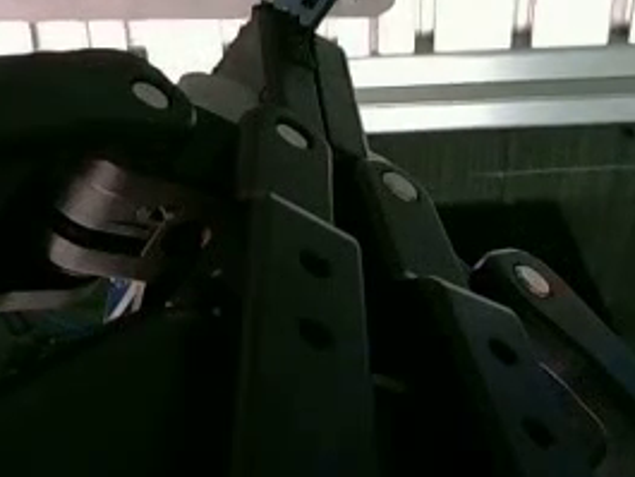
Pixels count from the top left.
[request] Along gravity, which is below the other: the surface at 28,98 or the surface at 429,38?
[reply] the surface at 429,38
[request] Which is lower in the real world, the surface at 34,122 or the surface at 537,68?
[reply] the surface at 537,68
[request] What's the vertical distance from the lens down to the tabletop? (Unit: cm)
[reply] 36.0 cm
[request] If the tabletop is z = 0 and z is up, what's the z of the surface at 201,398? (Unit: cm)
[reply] 30.0 cm
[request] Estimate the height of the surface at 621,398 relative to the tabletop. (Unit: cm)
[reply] 28.0 cm
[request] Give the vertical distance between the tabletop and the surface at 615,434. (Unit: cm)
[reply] 28.3 cm
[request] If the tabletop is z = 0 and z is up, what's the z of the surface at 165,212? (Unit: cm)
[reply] 26.5 cm
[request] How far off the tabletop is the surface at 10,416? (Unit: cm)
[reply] 30.8 cm
